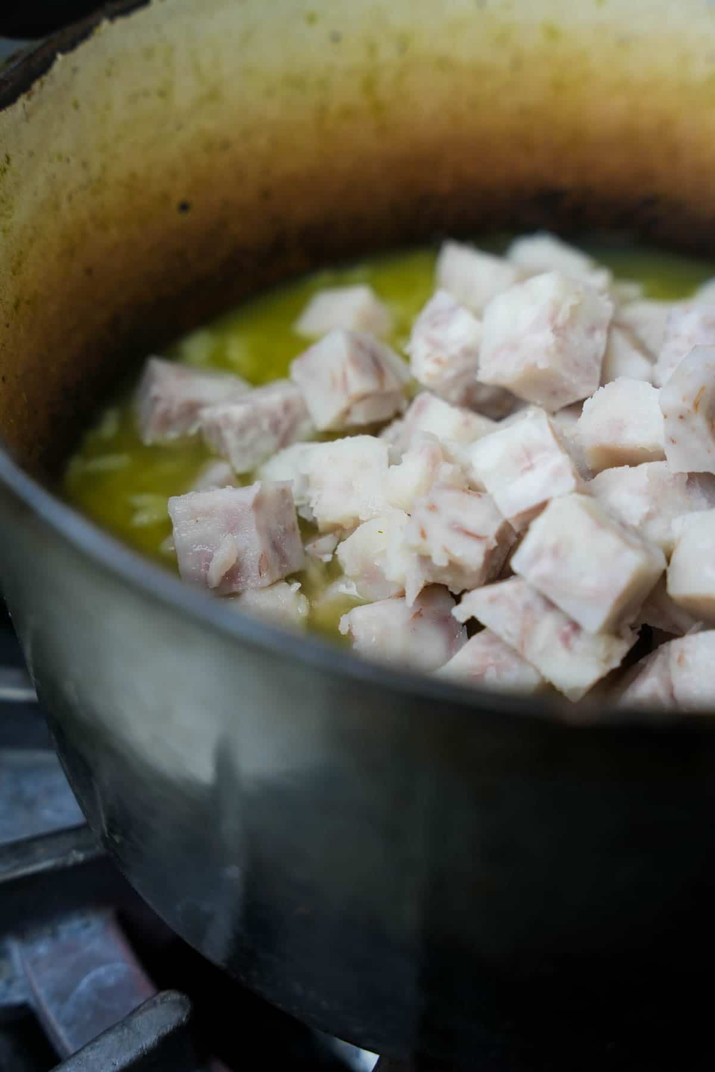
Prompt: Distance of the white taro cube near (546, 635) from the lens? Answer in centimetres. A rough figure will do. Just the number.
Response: 28

